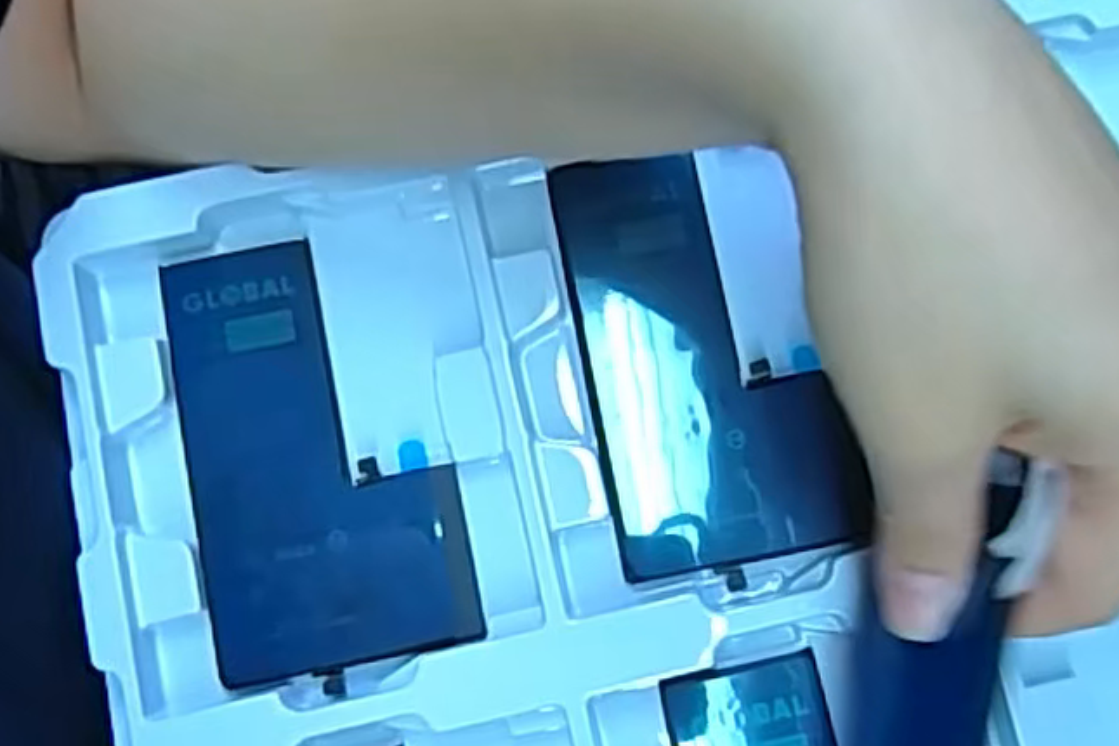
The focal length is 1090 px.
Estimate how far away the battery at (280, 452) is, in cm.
27.6
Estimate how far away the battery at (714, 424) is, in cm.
28.1
